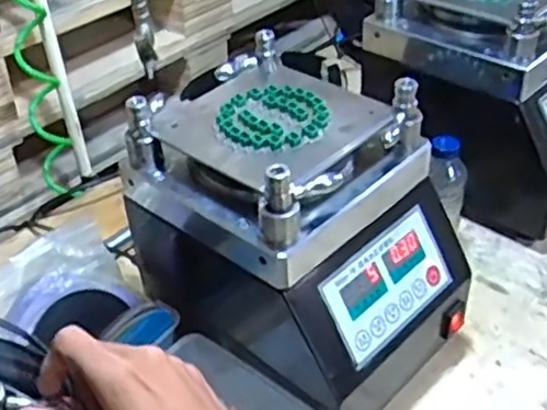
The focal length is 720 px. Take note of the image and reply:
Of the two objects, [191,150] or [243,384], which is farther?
[243,384]

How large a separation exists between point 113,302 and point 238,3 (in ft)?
2.93

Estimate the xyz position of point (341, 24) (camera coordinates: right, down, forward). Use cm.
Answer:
(12.1, -32.6, 132.4)

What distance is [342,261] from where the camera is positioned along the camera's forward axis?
65.1 cm

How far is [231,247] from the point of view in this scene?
636mm

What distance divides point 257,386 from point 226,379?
0.04m

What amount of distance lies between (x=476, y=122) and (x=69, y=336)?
69.7 cm

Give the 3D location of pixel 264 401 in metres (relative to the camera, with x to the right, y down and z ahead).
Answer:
(-0.010, 0.194, 0.711)

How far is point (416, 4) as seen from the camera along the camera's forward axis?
0.93 m

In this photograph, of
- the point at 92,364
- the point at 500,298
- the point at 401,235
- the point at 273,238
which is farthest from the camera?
the point at 500,298

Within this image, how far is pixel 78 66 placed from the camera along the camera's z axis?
3.841 ft

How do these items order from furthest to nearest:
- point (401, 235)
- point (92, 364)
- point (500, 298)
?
1. point (500, 298)
2. point (401, 235)
3. point (92, 364)

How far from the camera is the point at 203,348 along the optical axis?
2.432 ft

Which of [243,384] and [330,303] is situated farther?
[243,384]

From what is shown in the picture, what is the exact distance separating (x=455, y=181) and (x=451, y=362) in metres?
0.21

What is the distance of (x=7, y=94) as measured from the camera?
1.01 metres

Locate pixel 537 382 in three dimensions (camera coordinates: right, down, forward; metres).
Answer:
(0.277, 0.187, 0.778)

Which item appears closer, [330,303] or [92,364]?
[92,364]

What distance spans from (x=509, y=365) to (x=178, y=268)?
0.37m

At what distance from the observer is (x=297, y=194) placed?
1.943 feet

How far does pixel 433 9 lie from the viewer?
0.92 metres

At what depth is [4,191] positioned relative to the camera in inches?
44.05

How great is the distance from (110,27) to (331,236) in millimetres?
673
